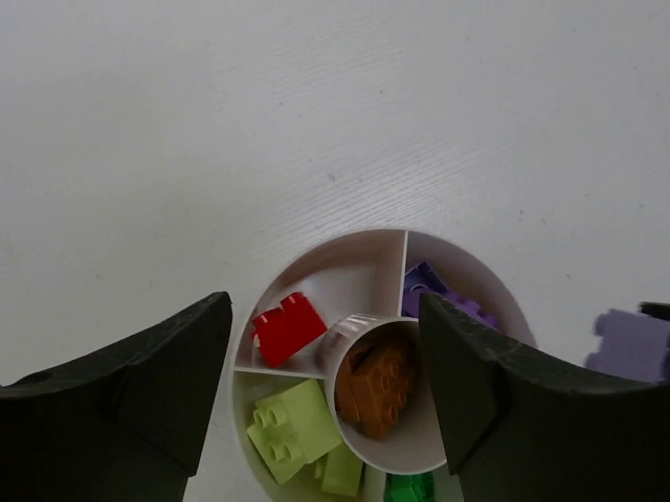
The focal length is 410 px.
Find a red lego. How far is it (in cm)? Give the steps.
Location: (287, 329)
Edge pixels: (259, 347), (314, 309)
Apparent size = √((314 − 259)² + (347 − 309)²) = 67 px
Physical size ≈ 3.1 cm
Distance = focal length × physical size ÷ apparent size = 410 × 3.1 ÷ 67 = 19.0 cm
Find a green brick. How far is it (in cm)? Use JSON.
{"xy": [338, 471], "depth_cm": 21.2}
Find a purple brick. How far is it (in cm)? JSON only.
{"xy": [633, 352], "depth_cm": 14.9}
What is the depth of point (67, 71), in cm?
28.7
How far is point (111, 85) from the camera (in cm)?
29.0
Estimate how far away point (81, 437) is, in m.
0.07
